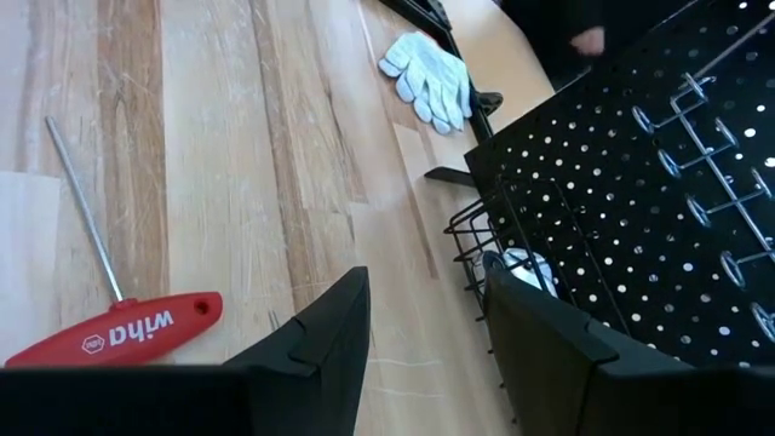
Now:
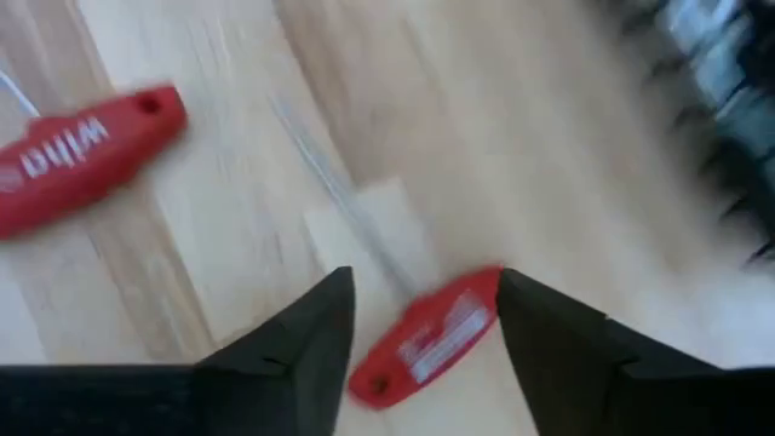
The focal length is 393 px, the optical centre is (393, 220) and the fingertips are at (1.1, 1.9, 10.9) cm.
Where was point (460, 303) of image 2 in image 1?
out of view
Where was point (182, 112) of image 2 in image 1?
[221, 316]
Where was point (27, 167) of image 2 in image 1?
[110, 337]
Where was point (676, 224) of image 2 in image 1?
out of view
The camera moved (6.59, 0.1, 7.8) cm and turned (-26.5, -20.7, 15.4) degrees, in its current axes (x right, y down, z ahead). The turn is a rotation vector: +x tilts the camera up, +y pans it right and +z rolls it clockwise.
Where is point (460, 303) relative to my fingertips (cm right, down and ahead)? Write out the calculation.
Match in image 1: out of view, so can't triangulate
Depth by eye ≈ 15.1 cm
Right of the camera = (x - centre x) · depth / focal length = (460 - 393) · 15.1 / 393 = 2.6 cm
Down from the camera = (y - centre y) · depth / focal length = (303 - 220) · 15.1 / 393 = 3.2 cm
Offset = (right, down, depth) - fingertips = (2.6, 3.2, 15.1) - (1.1, 1.9, 10.9) = (1.5, 1.3, 4.2) cm
Between the fingers? no
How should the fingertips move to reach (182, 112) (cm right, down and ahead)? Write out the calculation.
Match in image 1: (221, 316)
Lens distortion: small
With the camera's turn undone = (221, 316) rotated by (26.5, 20.7, -15.4) degrees = (380, 151)
Parallax in x = 380 - 182 = 198 px
Pixels from centre = 380 - 393 = -13 px
Depth = (focal length · move right - pixels from centre · move ahead) / parallax = (393 · 6.59 - (-13) · 7.8) / 198 = (2589.87 - (-101.4)) / 198 = 2691.27 / 198 = 13.6 cm
Right of the camera = (x - centre x) · depth / focal length = (182 - 393) · 13.6 / 393 = -7.3 cm
Down from the camera = (y - centre y) · depth / focal length = (112 - 220) · 13.6 / 393 = -3.7 cm
Offset = (right, down, depth) - fingertips = (-7.3, -3.7, 13.6) - (1.1, 1.9, 10.9) = (-8.4, -5.6, 2.7) cm
Between the fingers? no
